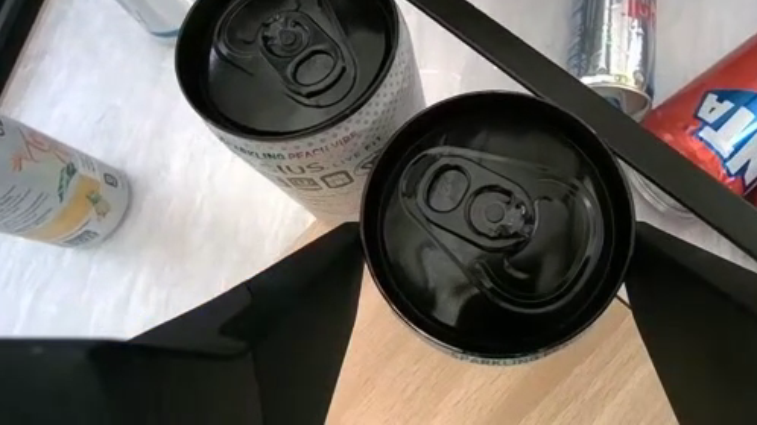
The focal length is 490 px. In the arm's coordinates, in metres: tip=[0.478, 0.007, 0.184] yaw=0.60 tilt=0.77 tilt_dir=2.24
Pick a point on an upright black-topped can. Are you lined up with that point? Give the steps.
Upright black-topped can: pixel (494, 226)
Going straight down, the gripper lands at: (487, 242)
Offset right in the picture ≈ 0.001 m
Offset up in the picture ≈ 0.000 m
Picture right, in the arm's axes = (cos(yaw), sin(yaw)) = (cos(0.60), sin(0.60)) = (0.825, 0.565)
Picture up, in the arm's axes = (-sin(yaw), cos(yaw)) = (-0.565, 0.825)
Move = offset right · picture right + offset up · picture up = 0.001 · (0.825, 0.565) + 0.000 · (-0.565, 0.825) = (0.001, 0.001) m
New position = tip + move = (0.478, 0.007) + (0.001, 0.001) = (0.479, 0.008) m
Distance to move = √(0.001² + 0.001²) = 0.001 m
Lined up (within 0.02 m)? 0.001 < 0.02, so yes
